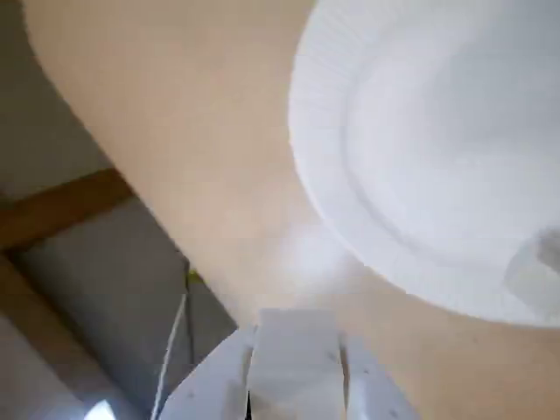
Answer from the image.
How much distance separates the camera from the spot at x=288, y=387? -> About 11.8 centimeters
